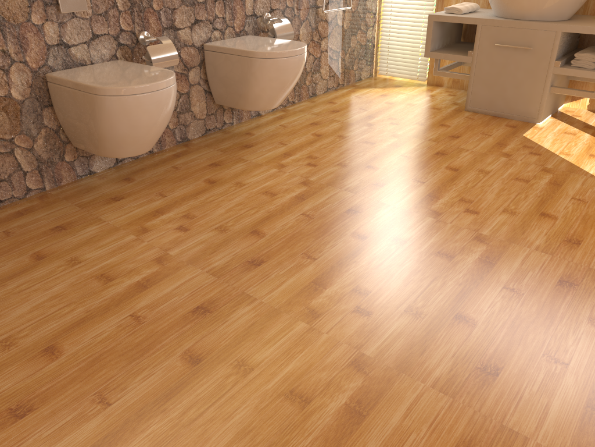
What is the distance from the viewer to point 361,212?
2.13 meters

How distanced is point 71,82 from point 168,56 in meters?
0.53

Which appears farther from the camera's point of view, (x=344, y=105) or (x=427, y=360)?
(x=344, y=105)

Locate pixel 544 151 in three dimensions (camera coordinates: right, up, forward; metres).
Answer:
(1.31, 0.38, 2.73)

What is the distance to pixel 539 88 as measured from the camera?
305cm

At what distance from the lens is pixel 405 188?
234 cm

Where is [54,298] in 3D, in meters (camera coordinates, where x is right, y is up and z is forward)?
(-0.77, -0.24, 1.64)

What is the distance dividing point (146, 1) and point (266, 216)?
1217mm

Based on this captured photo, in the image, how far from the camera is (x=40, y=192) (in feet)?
7.55

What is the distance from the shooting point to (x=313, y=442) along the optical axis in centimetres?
116

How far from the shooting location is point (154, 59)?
2.38 metres

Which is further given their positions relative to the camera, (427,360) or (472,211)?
(472,211)

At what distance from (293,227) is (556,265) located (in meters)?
0.95

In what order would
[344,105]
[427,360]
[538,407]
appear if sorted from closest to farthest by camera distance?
[538,407] → [427,360] → [344,105]

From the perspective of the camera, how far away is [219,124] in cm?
303

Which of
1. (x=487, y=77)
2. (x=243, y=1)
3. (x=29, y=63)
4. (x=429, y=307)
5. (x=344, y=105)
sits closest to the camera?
(x=429, y=307)

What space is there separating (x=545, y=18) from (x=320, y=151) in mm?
1531

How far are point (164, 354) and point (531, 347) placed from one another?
1.01 m

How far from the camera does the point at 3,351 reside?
1.42m

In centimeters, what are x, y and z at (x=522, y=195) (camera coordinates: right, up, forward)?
(99, 12, 226)

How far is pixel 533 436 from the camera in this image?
1167mm

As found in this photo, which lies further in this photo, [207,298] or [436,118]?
[436,118]

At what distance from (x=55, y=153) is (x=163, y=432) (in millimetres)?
1570
